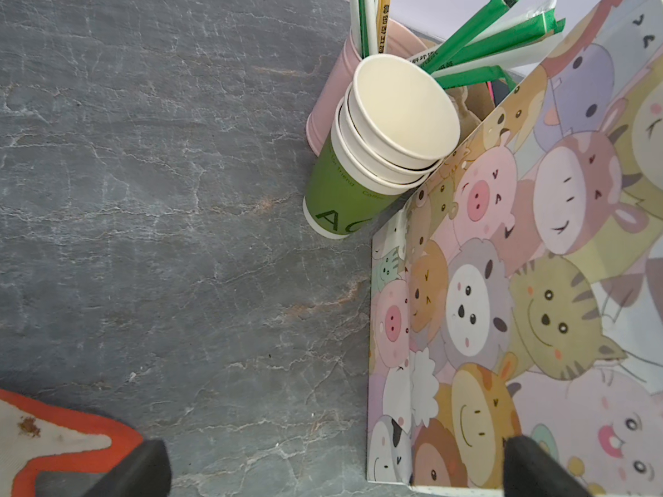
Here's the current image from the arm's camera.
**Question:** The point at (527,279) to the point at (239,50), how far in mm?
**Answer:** 384

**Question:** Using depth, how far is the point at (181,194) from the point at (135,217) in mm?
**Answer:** 42

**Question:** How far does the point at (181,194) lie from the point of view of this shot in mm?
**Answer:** 324

